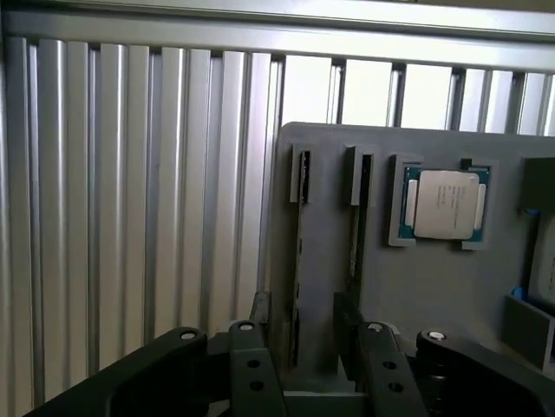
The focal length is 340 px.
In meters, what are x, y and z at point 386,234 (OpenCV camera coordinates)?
(0.073, 0.015, 0.226)

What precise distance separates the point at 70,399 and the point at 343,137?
19.3 centimetres

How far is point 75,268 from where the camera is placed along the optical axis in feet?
0.78

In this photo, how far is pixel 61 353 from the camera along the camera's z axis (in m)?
0.25

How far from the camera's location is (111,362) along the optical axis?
0.25m

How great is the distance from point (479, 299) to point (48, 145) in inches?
12.31

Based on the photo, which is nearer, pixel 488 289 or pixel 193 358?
pixel 193 358

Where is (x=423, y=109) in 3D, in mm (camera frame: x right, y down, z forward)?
(97, -69, 225)

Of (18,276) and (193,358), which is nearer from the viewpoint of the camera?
(193,358)

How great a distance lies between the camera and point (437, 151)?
22.1 centimetres

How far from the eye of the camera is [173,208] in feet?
0.77

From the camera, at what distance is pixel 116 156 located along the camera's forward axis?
230mm

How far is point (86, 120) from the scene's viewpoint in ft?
0.75

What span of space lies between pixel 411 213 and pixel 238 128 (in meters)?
0.12

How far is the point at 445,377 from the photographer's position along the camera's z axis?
0.10 meters

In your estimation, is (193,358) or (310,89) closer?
(193,358)

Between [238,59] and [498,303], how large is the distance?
0.24 m

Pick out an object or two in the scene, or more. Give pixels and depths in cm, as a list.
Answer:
- square silver processor chip (444, 204): 21.0 cm
